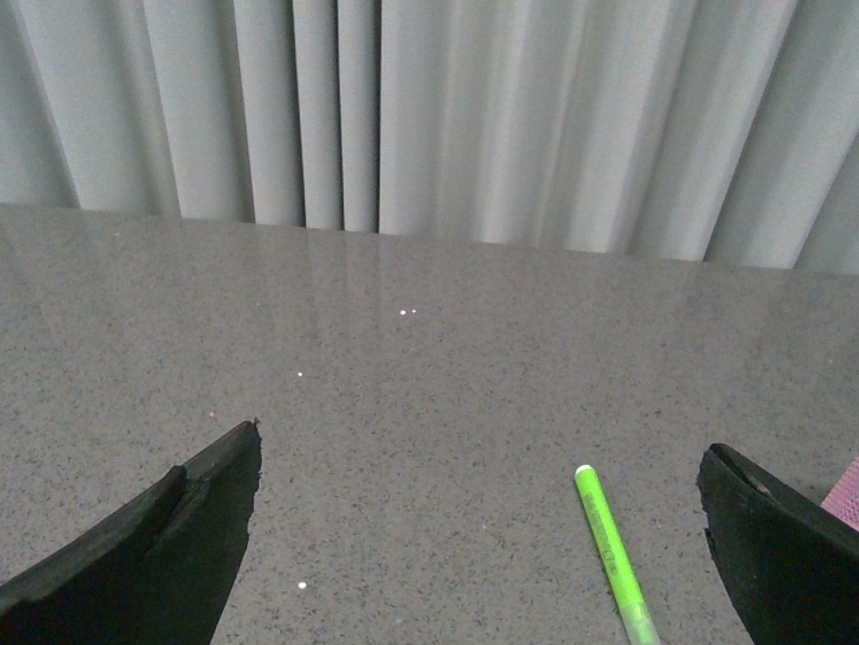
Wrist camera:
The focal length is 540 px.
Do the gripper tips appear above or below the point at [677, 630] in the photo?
Above
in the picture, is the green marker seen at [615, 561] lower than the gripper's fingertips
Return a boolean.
True
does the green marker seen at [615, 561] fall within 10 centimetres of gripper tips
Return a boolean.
False
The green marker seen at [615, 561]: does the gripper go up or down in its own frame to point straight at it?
Down
